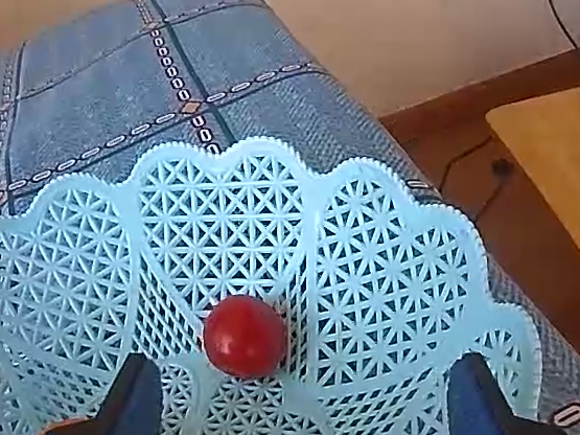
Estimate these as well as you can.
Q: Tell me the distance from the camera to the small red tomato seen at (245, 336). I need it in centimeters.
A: 20.6
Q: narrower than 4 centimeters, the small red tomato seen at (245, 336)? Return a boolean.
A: True
